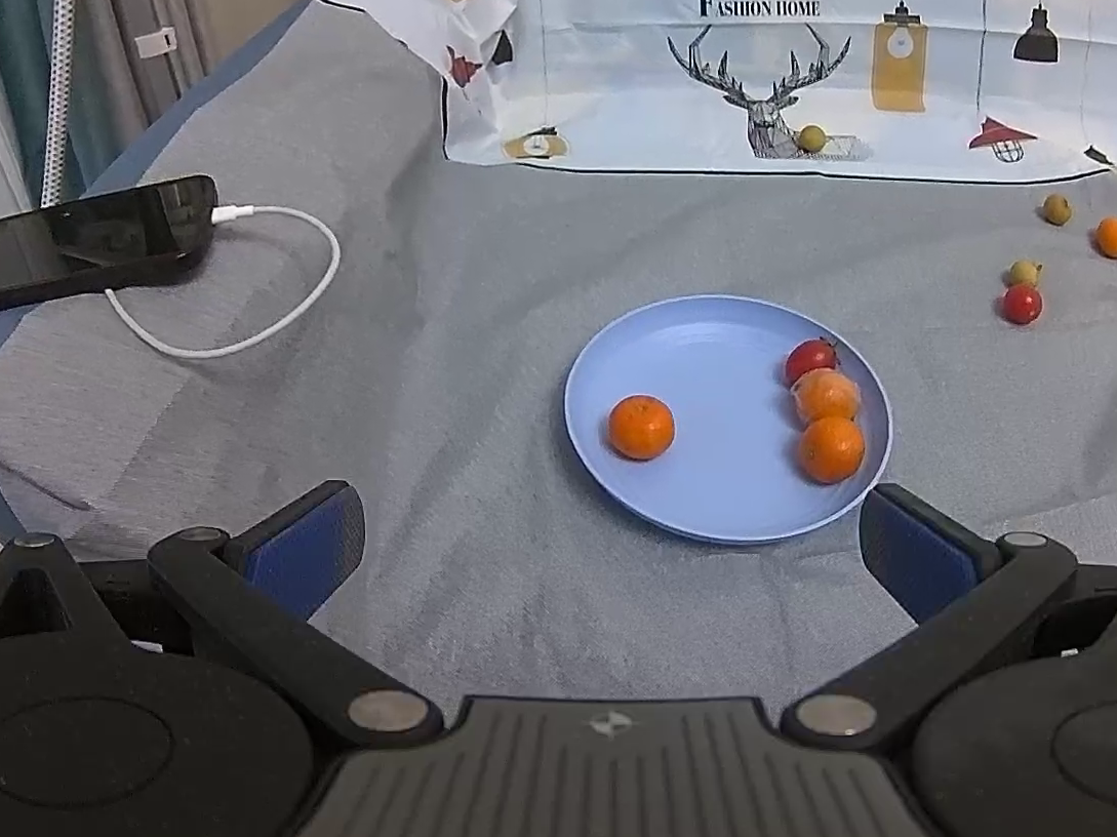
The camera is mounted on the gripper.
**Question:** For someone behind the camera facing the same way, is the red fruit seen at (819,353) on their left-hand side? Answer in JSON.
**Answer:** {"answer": "no"}

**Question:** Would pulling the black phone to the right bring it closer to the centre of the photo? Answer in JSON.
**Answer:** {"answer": "yes"}

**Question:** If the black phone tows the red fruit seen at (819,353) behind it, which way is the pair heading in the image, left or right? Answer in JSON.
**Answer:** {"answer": "left"}

